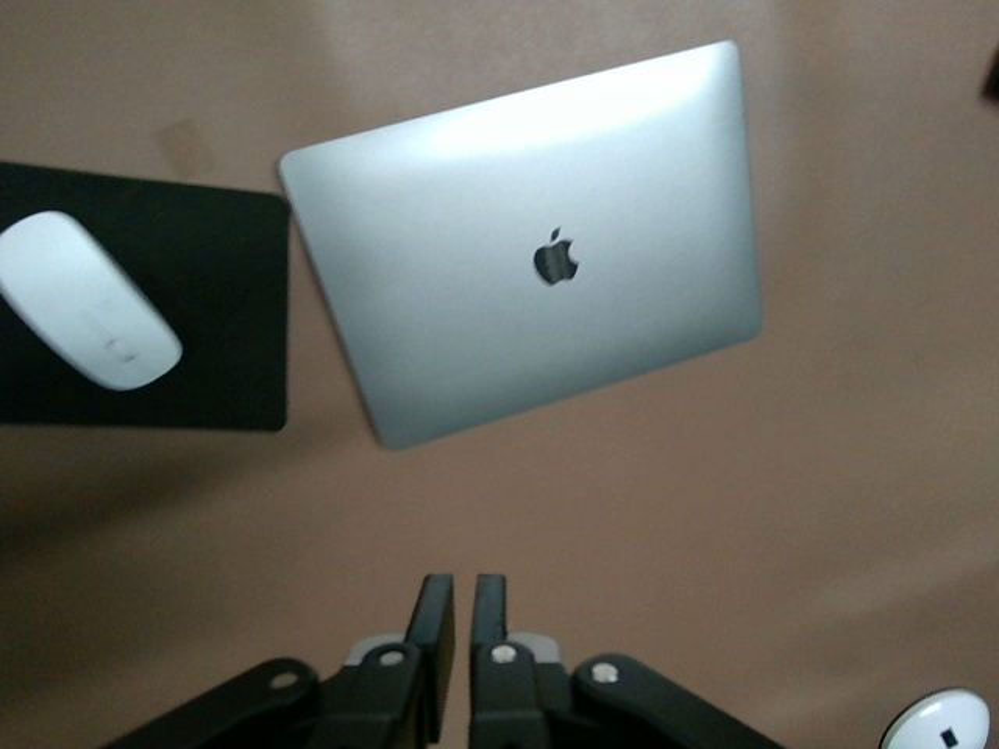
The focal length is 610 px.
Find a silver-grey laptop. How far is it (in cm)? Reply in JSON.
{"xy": [533, 248], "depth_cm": 41.0}
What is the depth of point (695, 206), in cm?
42.4
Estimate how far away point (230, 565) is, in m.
0.452
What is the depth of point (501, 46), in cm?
36.7
